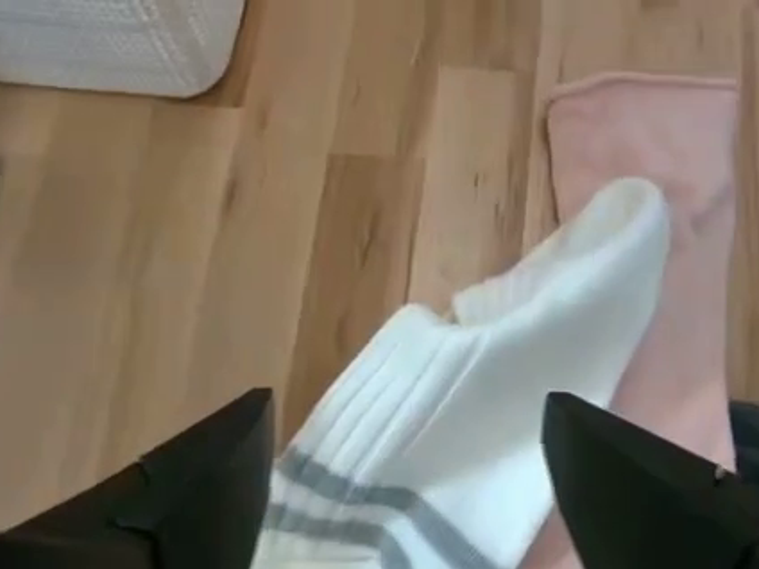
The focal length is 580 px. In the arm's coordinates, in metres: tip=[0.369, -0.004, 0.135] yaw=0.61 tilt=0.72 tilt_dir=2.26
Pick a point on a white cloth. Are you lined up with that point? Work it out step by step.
White cloth: at (412, 500)
Spot straight below the gripper: (409, 483)
Gap right in the picture: about 0.000 m
Gap up in the picture: about -0.005 m
Picture right, in the arm's axes = (cos(yaw), sin(yaw)) = (cos(0.61), sin(0.61)) = (0.820, 0.573)
Picture up, in the arm's axes = (-sin(yaw), cos(yaw)) = (-0.573, 0.820)
Move = gap right * picture right + gap up * picture up = 0.000 * (0.820, 0.573) + (-0.005) * (-0.573, 0.820) = (0.003, -0.004) m
New position = tip + move = (0.369, -0.004) + (0.003, -0.004) = (0.372, -0.008) m
Distance to move = sqrt(0.003^2 + (-0.004)^2) = 0.005 m
Lined up (within 0.02 m)? 0.005 < 0.02, so yes
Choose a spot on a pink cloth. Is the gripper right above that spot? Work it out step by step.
Pink cloth: at (638, 126)
Spot straight below the gripper: (409, 483)
Gap right in the picture: about 0.109 m
Gap up in the picture: about 0.158 m
Picture right, in the arm's axes = (cos(yaw), sin(yaw)) = (cos(0.61), sin(0.61)) = (0.820, 0.573)
Picture up, in the arm's axes = (-sin(yaw), cos(yaw)) = (-0.573, 0.820)
Move = gap right * picture right + gap up * picture up = 0.109 * (0.820, 0.573) + 0.158 * (-0.573, 0.820) = (-0.001, 0.192) m
New position = tip + move = (0.369, -0.004) + (-0.001, 0.192) = (0.368, 0.188) m
Distance to move = sqrt((-0.001)^2 + 0.192^2) = 0.192 m
Lined up (within 0.02 m)? 0.192 >= 0.02, so no
